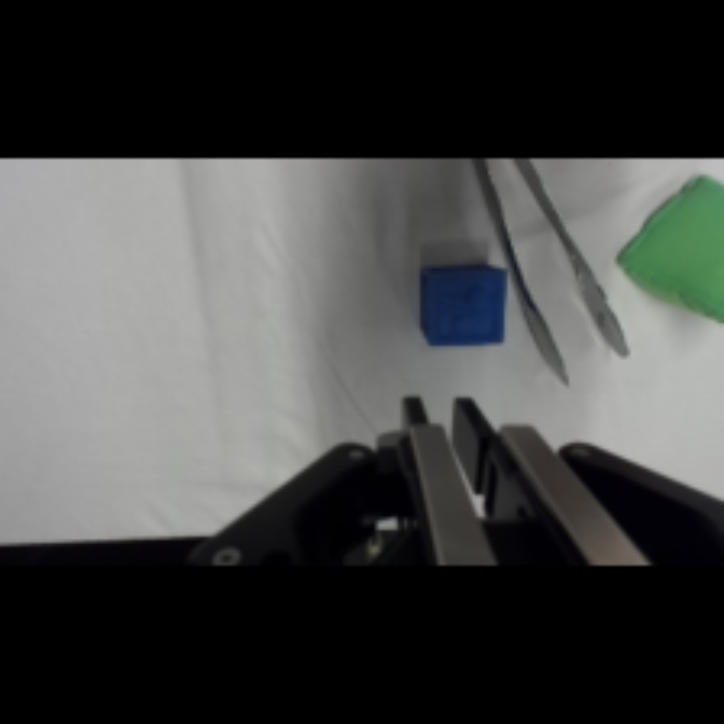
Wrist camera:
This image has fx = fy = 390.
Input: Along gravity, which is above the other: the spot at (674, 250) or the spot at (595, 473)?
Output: the spot at (595, 473)
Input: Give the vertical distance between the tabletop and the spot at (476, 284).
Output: roughly 5 cm
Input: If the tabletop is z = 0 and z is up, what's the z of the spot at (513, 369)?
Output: roughly 0 cm
